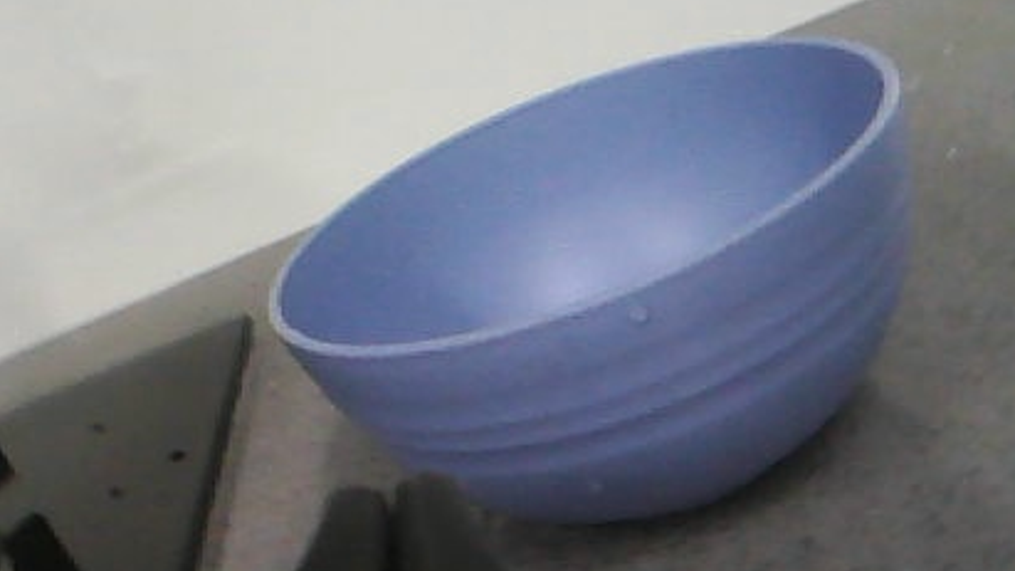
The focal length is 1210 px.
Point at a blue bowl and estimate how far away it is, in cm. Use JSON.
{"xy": [613, 297], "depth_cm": 20.8}
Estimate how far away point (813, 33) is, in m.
0.563
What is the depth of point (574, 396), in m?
0.219
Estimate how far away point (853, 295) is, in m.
0.228
